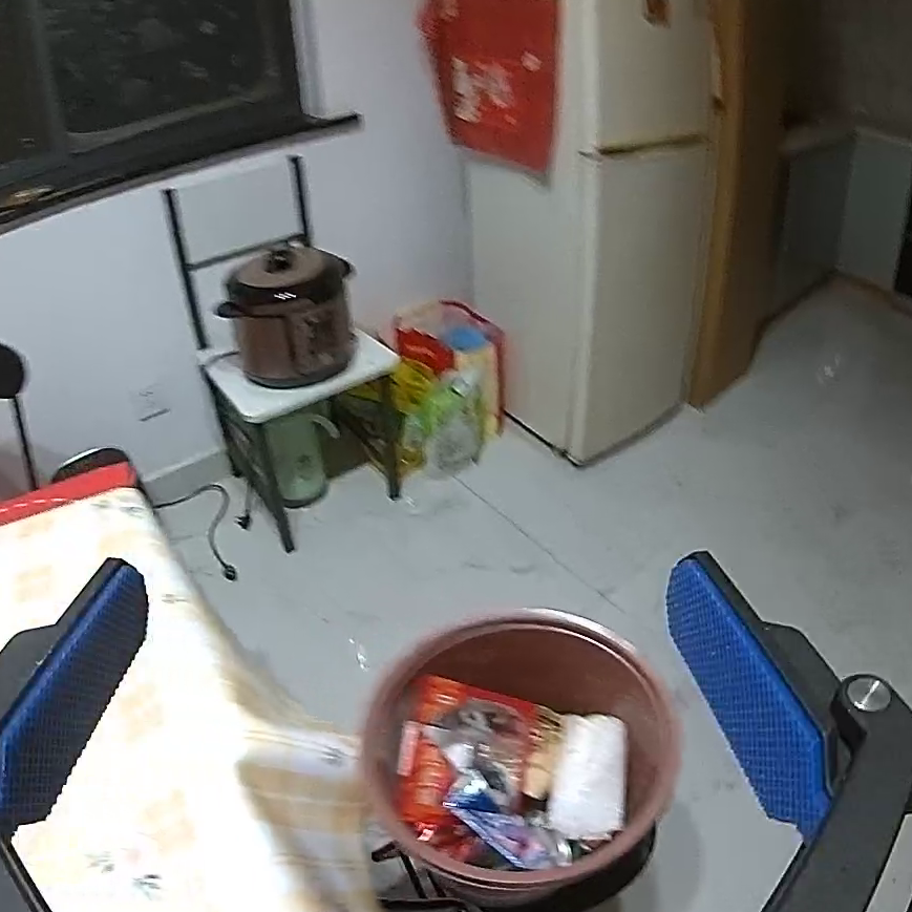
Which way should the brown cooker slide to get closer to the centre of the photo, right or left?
right
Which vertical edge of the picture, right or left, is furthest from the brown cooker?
right
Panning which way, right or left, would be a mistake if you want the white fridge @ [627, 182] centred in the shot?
left
